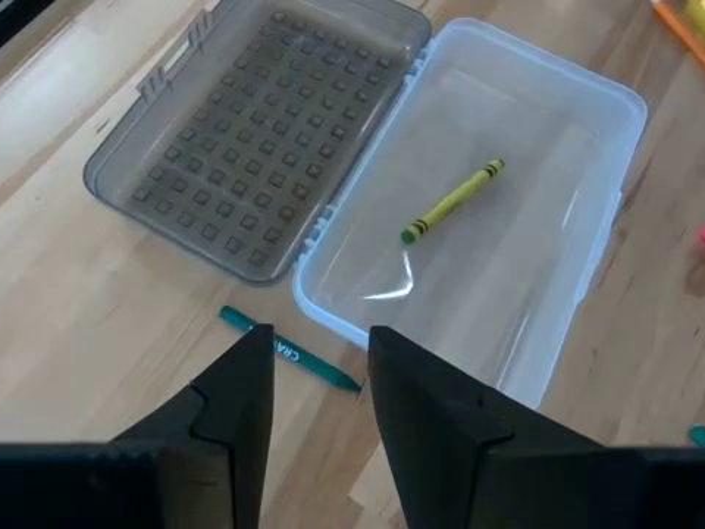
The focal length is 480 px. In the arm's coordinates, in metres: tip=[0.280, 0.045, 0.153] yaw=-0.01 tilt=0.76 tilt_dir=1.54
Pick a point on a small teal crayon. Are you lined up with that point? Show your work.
Small teal crayon: pixel (290, 353)
Spot straight below the gripper: (300, 423)
Gap right in the picture ≈ -0.005 m
Gap up in the picture ≈ 0.037 m
Picture right, in the arm's axes = (cos(yaw), sin(yaw)) = (cos(-0.01), sin(-0.01)) = (1.000, -0.010)
Picture up, in the arm's axes = (-sin(yaw), cos(yaw)) = (0.010, 1.000)
Move = gap right × picture right + gap up × picture up = -0.005 × (1.000, -0.010) + 0.037 × (0.010, 1.000) = (-0.005, 0.037) m
New position = tip + move = (0.280, 0.045) + (-0.005, 0.037) = (0.275, 0.082) m
Length of the move = √((-0.005)² + 0.037²) = 0.037 m
Lined up (within 0.02 m)? 0.037 ≥ 0.02, so no
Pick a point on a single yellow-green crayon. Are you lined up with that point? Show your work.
Single yellow-green crayon: pixel (453, 202)
Spot straight below the gripper: (300, 423)
Gap right in the picture ≈ 0.094 m
Gap up in the picture ≈ 0.126 m
Picture right, in the arm's axes = (cos(yaw), sin(yaw)) = (cos(-0.01), sin(-0.01)) = (1.000, -0.010)
Picture up, in the arm's axes = (-sin(yaw), cos(yaw)) = (0.010, 1.000)
Move = gap right × picture right + gap up × picture up = 0.094 × (1.000, -0.010) + 0.126 × (0.010, 1.000) = (0.095, 0.125) m
New position = tip + move = (0.280, 0.045) + (0.095, 0.125) = (0.375, 0.170) m
Length of the move = √(0.095² + 0.125²) = 0.157 m
Lined up (within 0.02 m)? 0.157 ≥ 0.02, so no
